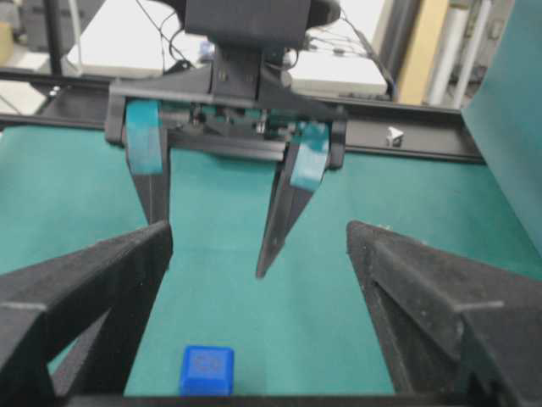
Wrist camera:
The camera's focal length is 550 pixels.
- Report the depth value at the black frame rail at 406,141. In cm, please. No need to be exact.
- 84 centimeters
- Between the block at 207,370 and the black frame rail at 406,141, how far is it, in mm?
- 552 millimeters
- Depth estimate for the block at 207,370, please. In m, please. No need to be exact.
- 0.40 meters
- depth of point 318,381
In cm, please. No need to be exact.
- 47 centimeters
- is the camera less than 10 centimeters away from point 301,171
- Nope
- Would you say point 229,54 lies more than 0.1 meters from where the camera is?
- Yep
